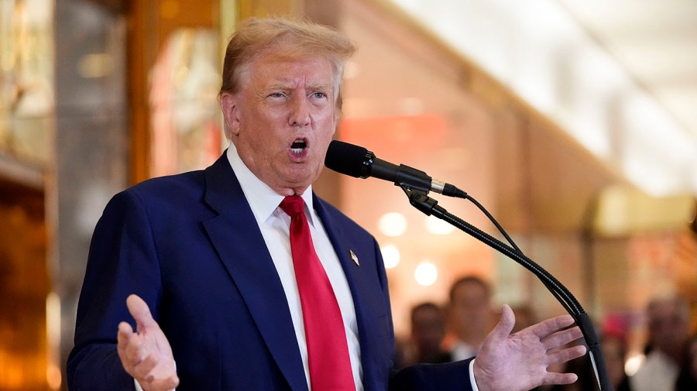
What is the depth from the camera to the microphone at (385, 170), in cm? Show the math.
Opposite edges: (326, 153), (466, 193)
Real size across the line of sight ≈ 27.3 cm
Size in pixels = √((466 − 326)² + (193 − 153)²) = 146 px
Focal length ≈ 1990 px
Depth = focal length × real size ÷ size in pixels = 1990 × 27.3 ÷ 146 = 372.1 cm
